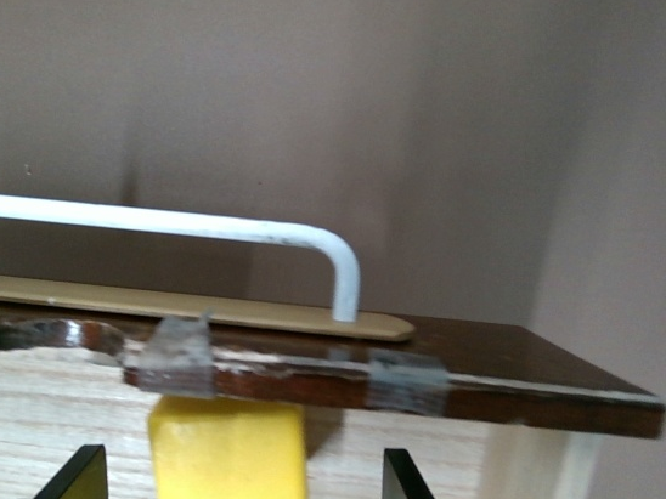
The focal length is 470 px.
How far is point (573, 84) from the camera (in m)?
0.267
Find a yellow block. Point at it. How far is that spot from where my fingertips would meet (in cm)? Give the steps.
Where the fingertips would meet: pixel (249, 459), depth ≈ 16.4 cm
Yellow block: pixel (226, 455), depth ≈ 14.3 cm
Forward = object depth − fingertip depth = 14.3 − 16.4 = -2.1 cm
Right of the fingertips ≈ -0.5 cm
Down from the fingertips ≈ -0.9 cm
Total distance = √(forward² + right² + down²) = √((-2.1)² + (-0.5)² + (-0.9)²) = 2.3 cm
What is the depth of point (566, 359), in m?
0.146
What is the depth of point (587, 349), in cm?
30.1
